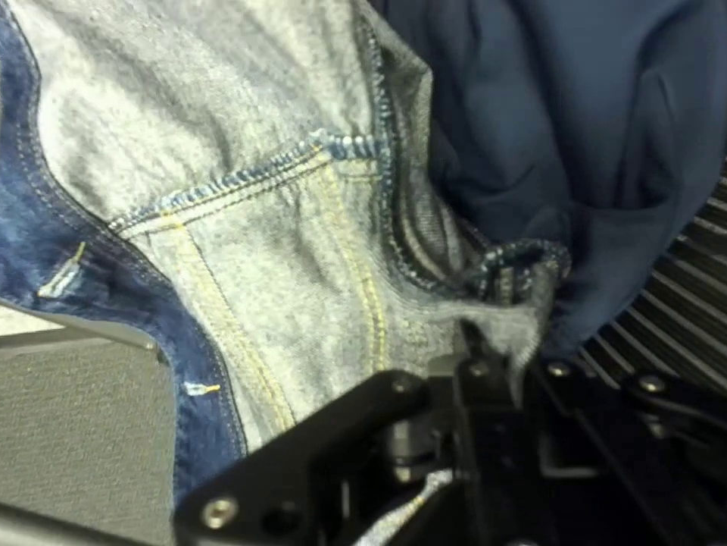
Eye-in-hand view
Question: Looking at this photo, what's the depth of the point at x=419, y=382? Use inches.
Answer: About 4.8in.

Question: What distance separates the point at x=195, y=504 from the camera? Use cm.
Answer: About 8.8cm.

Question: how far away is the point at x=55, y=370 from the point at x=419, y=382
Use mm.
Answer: About 925mm.

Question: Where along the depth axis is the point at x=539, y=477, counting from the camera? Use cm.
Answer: About 8.6cm.

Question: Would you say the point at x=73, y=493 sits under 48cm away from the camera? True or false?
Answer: False.

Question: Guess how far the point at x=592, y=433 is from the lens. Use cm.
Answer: About 9.5cm.

